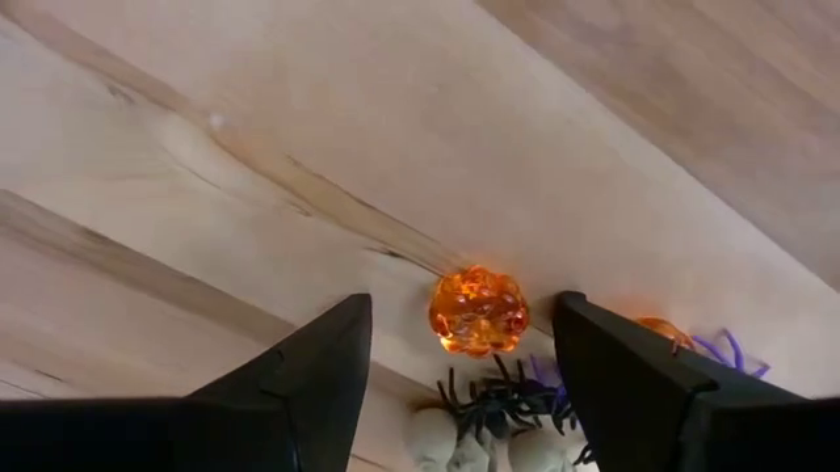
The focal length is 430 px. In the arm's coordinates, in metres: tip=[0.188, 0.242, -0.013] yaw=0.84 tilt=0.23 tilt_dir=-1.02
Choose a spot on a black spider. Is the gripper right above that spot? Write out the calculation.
Black spider: pixel (488, 393)
Spot straight below the gripper: (469, 307)
Error right in the image ≈ 0.006 m
Error up in the image ≈ -0.027 m
Image right, in the arm's axes = (cos(yaw), sin(yaw)) = (cos(0.84), sin(0.84)) = (0.667, 0.745)
Image up, in the arm's axes = (-sin(yaw), cos(yaw)) = (-0.745, 0.667)
Move = error right * image right + error up * image up = 0.006 * (0.667, 0.745) + (-0.027) * (-0.745, 0.667) = (0.024, -0.014) m
Goal = tip + move = (0.188, 0.242) + (0.024, -0.014) = (0.212, 0.228) m
Length of the move = sqrt(0.024^2 + (-0.014)^2) = 0.028 m
Lined up (within 0.02 m)? 0.028 >= 0.02, so no
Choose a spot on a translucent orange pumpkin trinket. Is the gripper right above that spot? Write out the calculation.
Translucent orange pumpkin trinket: pixel (479, 311)
Spot straight below the gripper: (469, 307)
Error right in the image ≈ 0.002 m
Error up in the image ≈ 0.006 m
Image right, in the arm's axes = (cos(yaw), sin(yaw)) = (cos(0.84), sin(0.84)) = (0.667, 0.745)
Image up, in the arm's axes = (-sin(yaw), cos(yaw)) = (-0.745, 0.667)
Move = error right * image right + error up * image up = 0.002 * (0.667, 0.745) + 0.006 * (-0.745, 0.667) = (-0.003, 0.005) m
Goal = tip + move = (0.188, 0.242) + (-0.003, 0.005) = (0.185, 0.247) m
Length of the move = sqrt((-0.003)^2 + 0.005^2) = 0.006 m
Lined up (within 0.02 m)? 0.006 < 0.02, so yes
